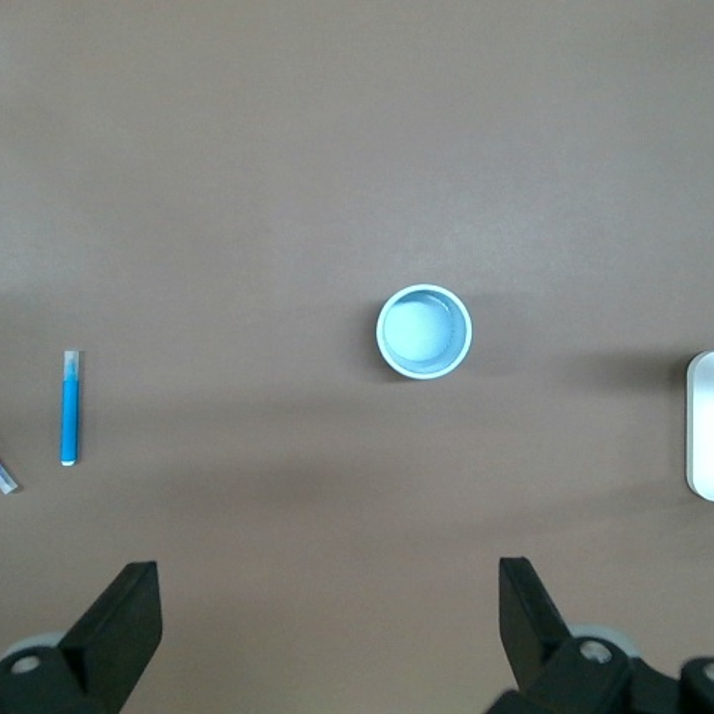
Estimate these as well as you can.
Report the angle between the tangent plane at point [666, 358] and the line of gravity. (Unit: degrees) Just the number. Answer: 90
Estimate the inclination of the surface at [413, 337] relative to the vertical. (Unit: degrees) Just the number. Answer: 89
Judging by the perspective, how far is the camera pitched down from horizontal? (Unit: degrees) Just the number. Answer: 85
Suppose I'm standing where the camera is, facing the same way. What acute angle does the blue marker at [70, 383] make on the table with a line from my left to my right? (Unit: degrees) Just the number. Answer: 87
